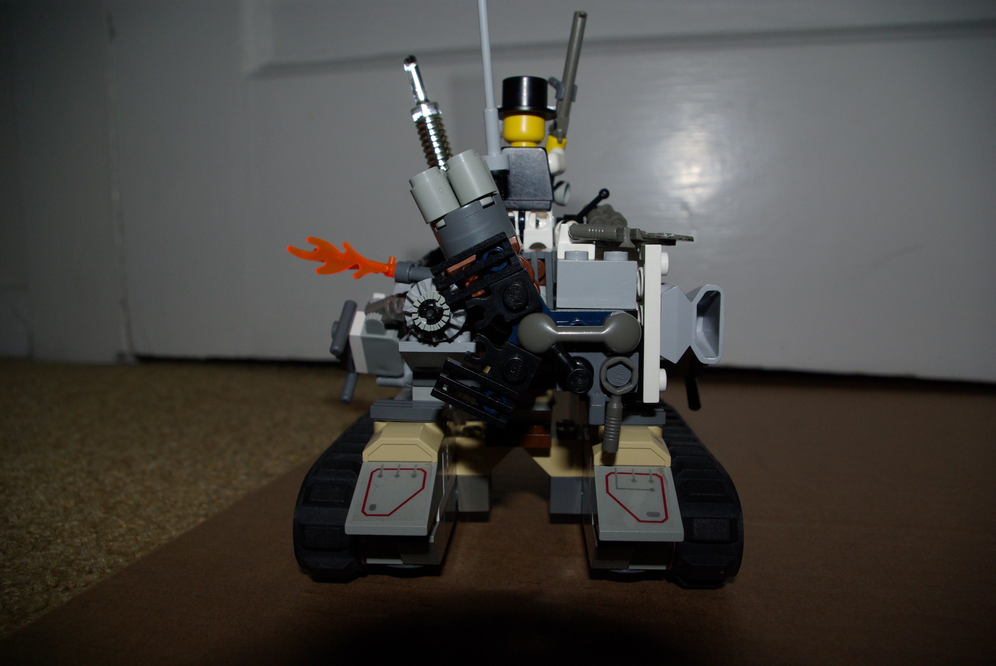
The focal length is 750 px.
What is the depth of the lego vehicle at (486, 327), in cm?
19.5
